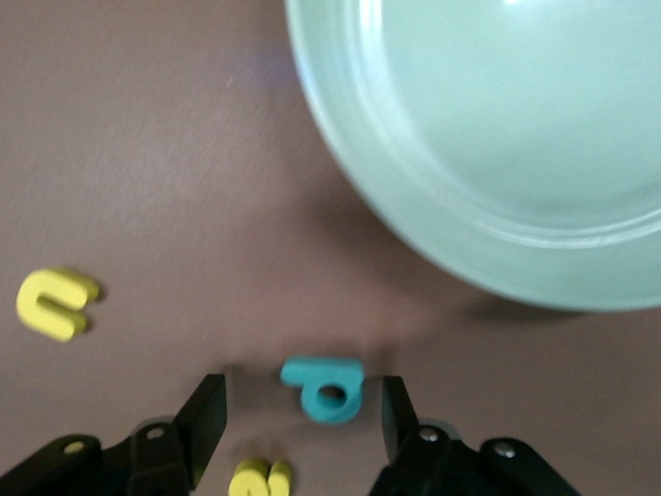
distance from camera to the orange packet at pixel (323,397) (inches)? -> I don't see an orange packet.
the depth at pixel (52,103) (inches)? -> 5.7 in.
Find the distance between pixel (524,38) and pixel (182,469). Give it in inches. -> ~6.5 in
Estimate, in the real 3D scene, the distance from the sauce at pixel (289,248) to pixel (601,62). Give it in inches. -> This photo doesn't show any sauce.
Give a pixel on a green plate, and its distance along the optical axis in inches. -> (495,154), 5.6 in
